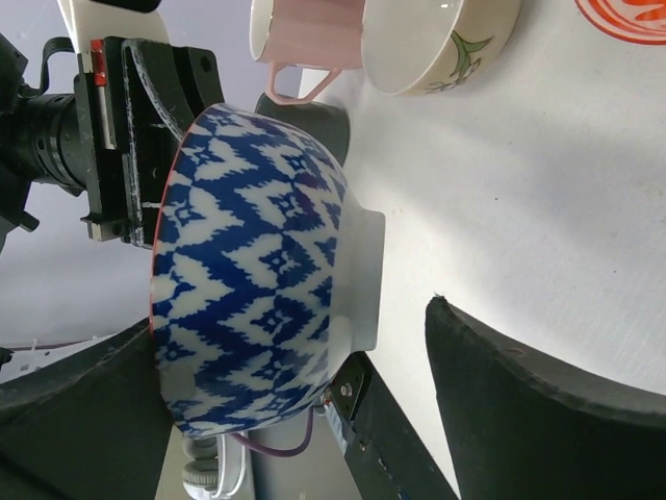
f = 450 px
The camera depth at point column 3, row 314 is 67.8cm.
From where the picture was taken, point column 444, row 291 is about 33.7cm away.
Point column 604, row 405 has a depth from the camera of 6.4cm.
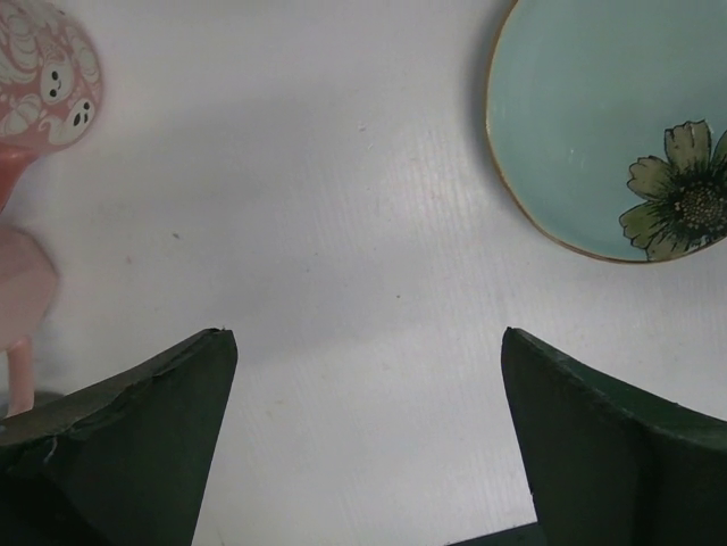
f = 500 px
The camera depth at point column 298, row 273 is 32.3cm.
From where the picture was taken, point column 560, row 120 is about 29.9cm away.
Point column 569, row 520 has a depth from the camera of 9.6cm.
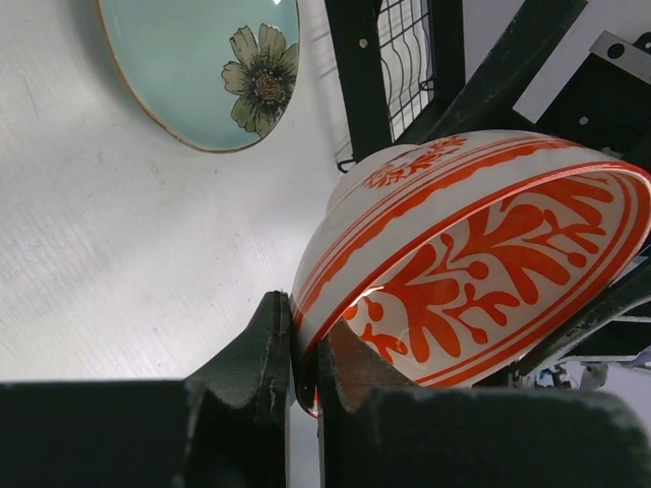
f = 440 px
The camera depth at point column 628, row 344 is 18.5cm.
From where the picture was taken, point column 60, row 123 is about 25.9cm away.
Point column 585, row 347 has a depth from the camera of 17.3cm.
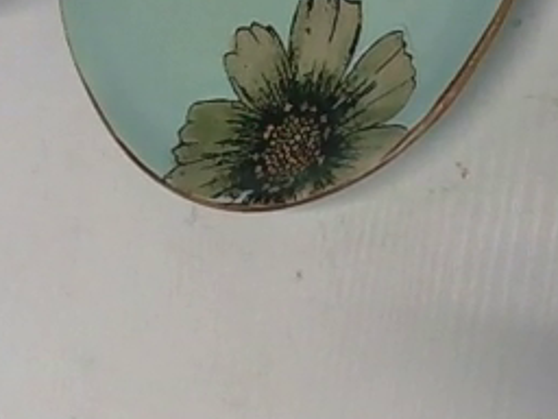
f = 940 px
The camera depth at point column 208, row 302 is 34.8cm.
From where the picture was taken, point column 79, row 302 is about 39.4cm away.
Point column 123, row 16 has a depth from the camera of 37.2cm.
